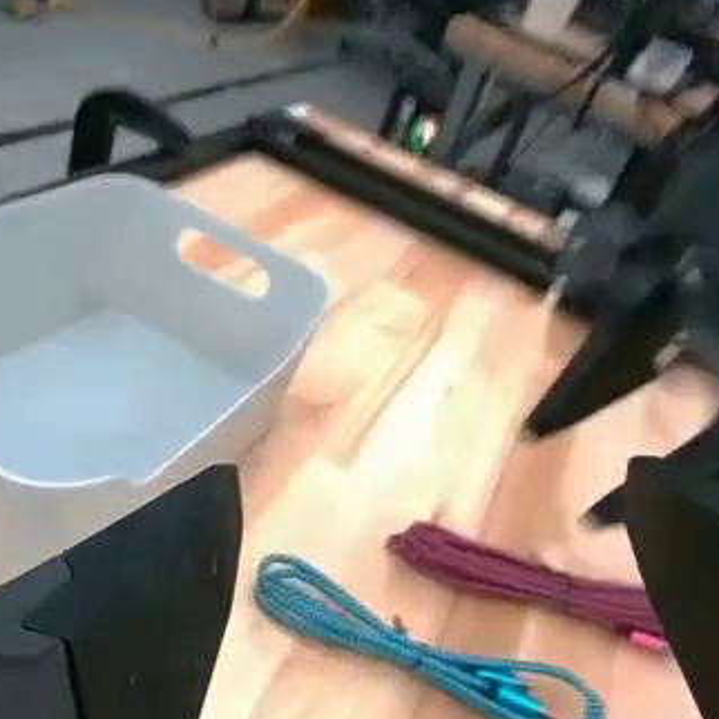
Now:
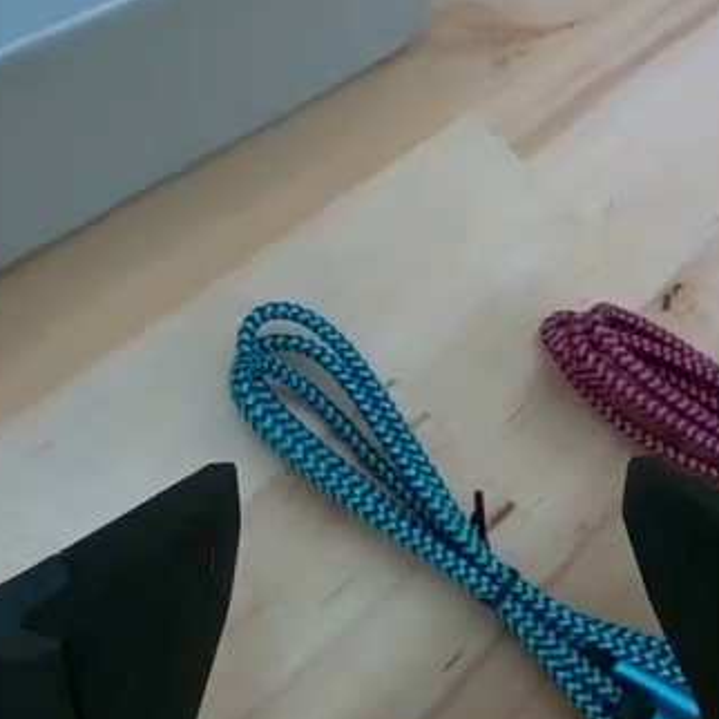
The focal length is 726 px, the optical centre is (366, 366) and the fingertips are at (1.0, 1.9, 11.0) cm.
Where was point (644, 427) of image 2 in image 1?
[452, 573]
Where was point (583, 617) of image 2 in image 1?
[462, 653]
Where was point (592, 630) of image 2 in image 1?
[468, 658]
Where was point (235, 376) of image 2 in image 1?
[259, 593]
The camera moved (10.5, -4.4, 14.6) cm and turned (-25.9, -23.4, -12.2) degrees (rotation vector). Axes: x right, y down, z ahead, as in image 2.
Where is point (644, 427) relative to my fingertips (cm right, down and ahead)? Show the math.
Match in image 1: (452, 573)
Lens distortion: small
Without the rotation = (452, 573) rotated by (25.9, 23.4, 12.2) degrees = (765, 291)
Parallax in y = 291 - 427 = -136 px
Pixels from centre = 291 - 366 = -75 px
Depth = (focal length × move down - pixels from centre × move ahead) / parallax = (726 × (-4.4) - (-75) × 14.6) / (-136) = (-3194.4 - (-1095)) / (-136) = -2099.4 / (-136) = 15.4 cm
Right of the camera = (x - centre x) × depth / focal length = (644 - 366) × 15.4 / 726 = 5.9 cm
Down from the camera = (y - centre y) × depth / focal length = (427 - 366) × 15.4 / 726 = 1.3 cm
Offset = (right, down, depth) - fingertips = (5.9, 1.3, 15.4) - (1.0, 1.9, 11.0) = (4.9, -0.6, 4.4) cm
Would the fingertips close on that exact spot? no
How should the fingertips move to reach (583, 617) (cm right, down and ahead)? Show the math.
Match in image 1: (462, 653)
Lens distortion: small
Without the rotation = (462, 653) rotated by (25.9, 23.4, 12.2) degrees = (746, 371)
Parallax in y = 371 - 617 = -246 px
Pixels from centre = 371 - 366 = 5 px
Depth = (focal length × move down - pixels from centre × move ahead) / parallax = (726 × (-4.4) - 5 × 14.6) / (-246) = (-3194.4 - 73) / (-246) = -3267.4 / (-246) = 13.3 cm
Right of the camera = (x - centre x) × depth / focal length = (583 - 366) × 13.3 / 726 = 4.0 cm
Down from the camera = (y - centre y) × depth / focal length = (617 - 366) × 13.3 / 726 = 4.6 cm
Offset = (right, down, depth) - fingertips = (4.0, 4.6, 13.3) - (1.0, 1.9, 11.0) = (3.0, 2.7, 2.3) cm
Would the fingertips close on that exact spot? no
